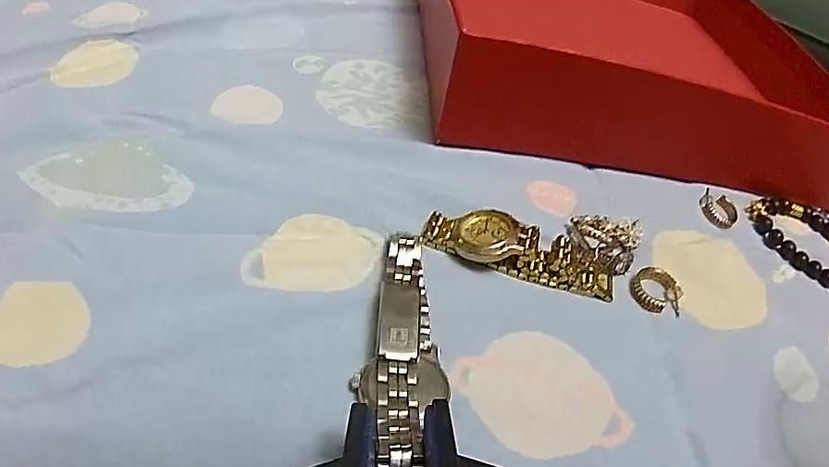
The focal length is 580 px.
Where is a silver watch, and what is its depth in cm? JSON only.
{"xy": [403, 379], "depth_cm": 14.3}
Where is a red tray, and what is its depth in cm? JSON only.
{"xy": [548, 74], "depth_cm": 19.1}
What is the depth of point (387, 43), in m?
0.269
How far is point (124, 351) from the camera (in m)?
0.142
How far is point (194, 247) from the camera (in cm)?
16.9
